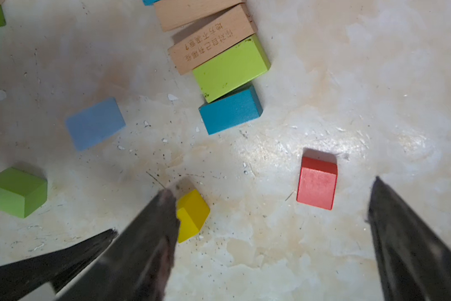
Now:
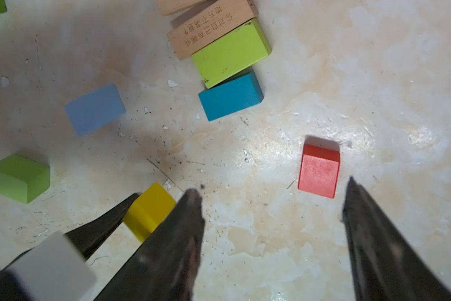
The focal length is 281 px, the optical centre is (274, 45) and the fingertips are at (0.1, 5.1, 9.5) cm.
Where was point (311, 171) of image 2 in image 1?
[310, 183]
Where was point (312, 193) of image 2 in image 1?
[310, 205]
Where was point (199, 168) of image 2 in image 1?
[198, 181]
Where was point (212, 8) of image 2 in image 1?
[213, 24]
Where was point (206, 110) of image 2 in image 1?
[206, 124]
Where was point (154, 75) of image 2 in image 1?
[154, 89]
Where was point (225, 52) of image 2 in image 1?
[225, 67]
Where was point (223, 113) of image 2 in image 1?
[223, 126]
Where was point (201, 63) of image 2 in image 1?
[202, 77]
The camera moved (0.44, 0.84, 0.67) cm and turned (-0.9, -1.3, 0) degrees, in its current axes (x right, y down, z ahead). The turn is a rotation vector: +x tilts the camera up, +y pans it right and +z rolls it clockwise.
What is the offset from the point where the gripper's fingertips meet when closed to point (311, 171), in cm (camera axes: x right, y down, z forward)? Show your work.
Match in image 1: (310, 183)
Lens distortion: small
With the camera's turn undone = (310, 183) rotated by (0.9, 1.3, 0) degrees = (316, 178)
Parallax in y = 178 - 171 = 7 px, too small to triangulate
Depth by eye ≈ 22.6 cm
Right of the camera ≈ 3.0 cm
Down from the camera ≈ 9.4 cm
Offset = (right, down, depth) - fingertips = (3.0, 9.4, 22.6) - (0.1, 5.1, 9.5) = (2.9, 4.3, 13.1) cm
Is that point where the fingertips would close? no
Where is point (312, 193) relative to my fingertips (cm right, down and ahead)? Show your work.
Match in image 1: (310, 205)
Lens distortion: small
With the camera's turn undone = (310, 205) rotated by (0.9, 1.3, 0) degrees = (316, 200)
Parallax in y = 200 - 193 = 7 px, too small to triangulate
Depth by eye ≈ 22.8 cm
Right of the camera ≈ 3.1 cm
Down from the camera ≈ 11.2 cm
Offset = (right, down, depth) - fingertips = (3.1, 11.2, 22.8) - (0.1, 5.1, 9.5) = (3.0, 6.1, 13.3) cm
Is that point where the fingertips would close? no
